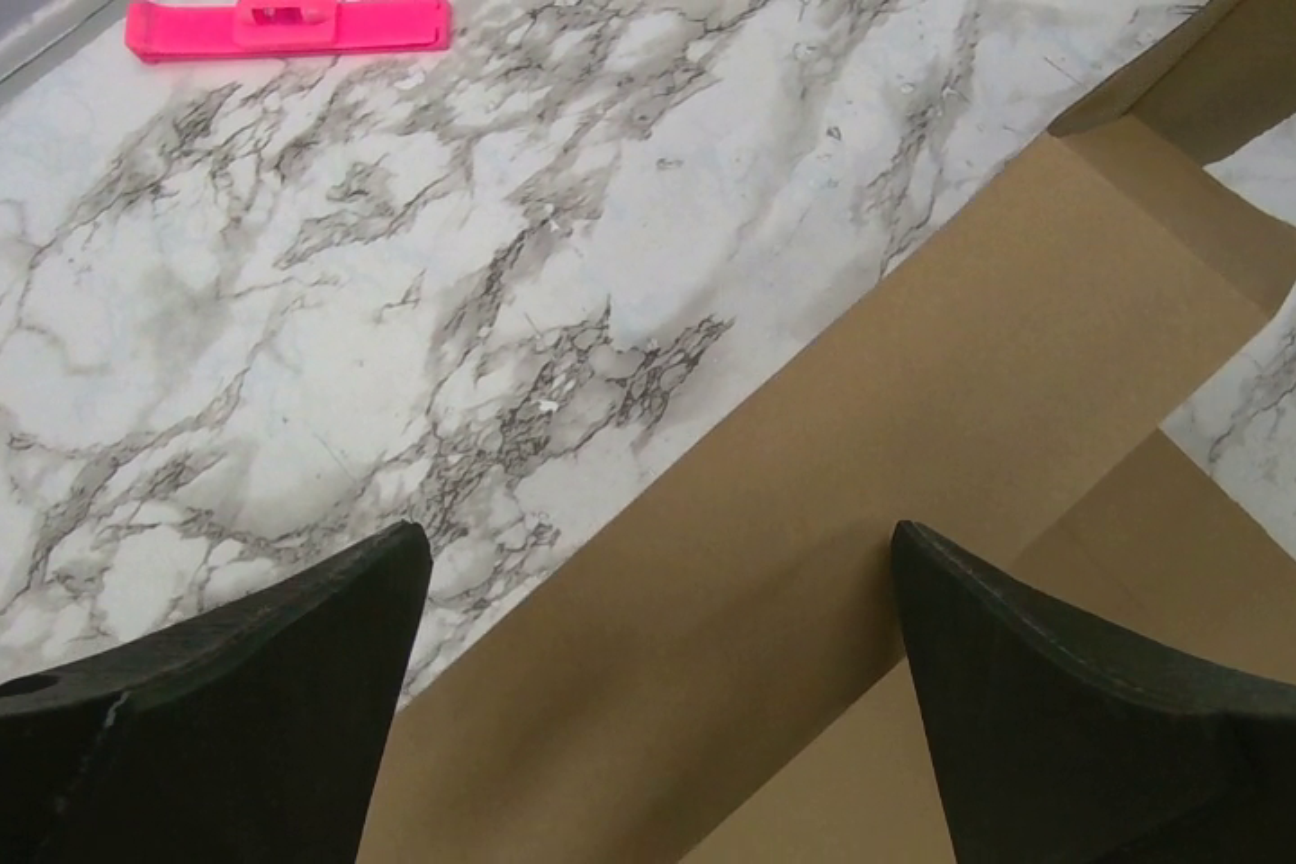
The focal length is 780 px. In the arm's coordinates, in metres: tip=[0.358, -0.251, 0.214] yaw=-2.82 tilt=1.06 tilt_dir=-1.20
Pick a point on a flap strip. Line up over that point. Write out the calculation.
Flap strip: at (863, 452)
Where the gripper would land: (661, 542)
Offset right in the image: about 0.040 m
Offset up in the image: about 0.017 m
Image right, in the arm's axes = (cos(yaw), sin(yaw)) = (cos(-2.82), sin(-2.82)) = (-0.949, -0.316)
Image up, in the arm's axes = (-sin(yaw), cos(yaw)) = (0.316, -0.949)
Move = offset right * image right + offset up * image up = 0.040 * (-0.949, -0.316) + 0.017 * (0.316, -0.949) = (-0.033, -0.029) m
New position = tip + move = (0.358, -0.251) + (-0.033, -0.029) = (0.325, -0.280) m
Length of the move = sqrt((-0.033)^2 + (-0.029)^2) = 0.044 m
Lined up before moving (within 0.02 m)? 0.044 >= 0.02, so no
